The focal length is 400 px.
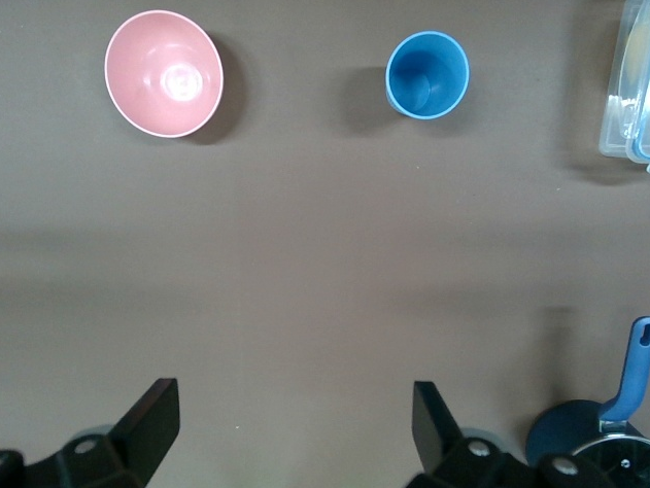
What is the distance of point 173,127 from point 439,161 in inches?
13.37

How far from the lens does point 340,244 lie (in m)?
0.55

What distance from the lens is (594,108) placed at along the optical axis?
0.50m

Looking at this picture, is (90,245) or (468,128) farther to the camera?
(90,245)

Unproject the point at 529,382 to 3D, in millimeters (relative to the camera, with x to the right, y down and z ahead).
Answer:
(308, 209, 594)

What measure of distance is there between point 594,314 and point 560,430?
17.2 cm

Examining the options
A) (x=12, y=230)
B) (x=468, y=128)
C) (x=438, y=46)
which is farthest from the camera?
(x=12, y=230)

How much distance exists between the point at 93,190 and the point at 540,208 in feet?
1.99

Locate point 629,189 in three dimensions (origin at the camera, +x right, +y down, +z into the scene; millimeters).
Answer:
(407, -72, 525)

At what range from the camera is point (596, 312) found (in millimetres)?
566

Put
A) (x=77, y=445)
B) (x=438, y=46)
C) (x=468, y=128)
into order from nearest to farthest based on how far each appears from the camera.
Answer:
(x=77, y=445), (x=438, y=46), (x=468, y=128)

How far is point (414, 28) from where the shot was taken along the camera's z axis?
1.596ft

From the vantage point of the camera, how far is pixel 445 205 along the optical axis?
0.54 m

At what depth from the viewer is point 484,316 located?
22.48 inches

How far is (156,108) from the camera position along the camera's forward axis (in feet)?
1.62

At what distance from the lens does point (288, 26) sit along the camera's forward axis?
0.49 metres

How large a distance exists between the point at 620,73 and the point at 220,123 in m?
0.50

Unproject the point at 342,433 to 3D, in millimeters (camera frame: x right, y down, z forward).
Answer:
(28, 298, 622)

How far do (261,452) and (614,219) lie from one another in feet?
2.05

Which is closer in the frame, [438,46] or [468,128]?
[438,46]

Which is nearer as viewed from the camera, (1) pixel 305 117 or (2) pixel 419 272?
(1) pixel 305 117

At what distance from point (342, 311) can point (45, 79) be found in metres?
0.50

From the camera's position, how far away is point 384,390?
1.976ft
